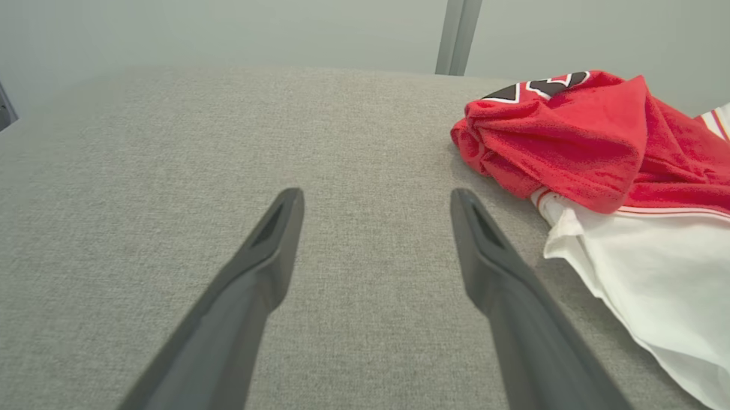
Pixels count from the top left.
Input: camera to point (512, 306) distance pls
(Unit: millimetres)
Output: 72 mm
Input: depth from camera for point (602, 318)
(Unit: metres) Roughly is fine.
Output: 0.21 m
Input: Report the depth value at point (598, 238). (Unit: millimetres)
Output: 223 mm
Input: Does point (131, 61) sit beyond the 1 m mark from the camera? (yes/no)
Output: no
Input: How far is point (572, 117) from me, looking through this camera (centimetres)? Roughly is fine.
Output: 23 cm
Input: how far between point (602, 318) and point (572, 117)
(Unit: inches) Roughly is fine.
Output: 5 in
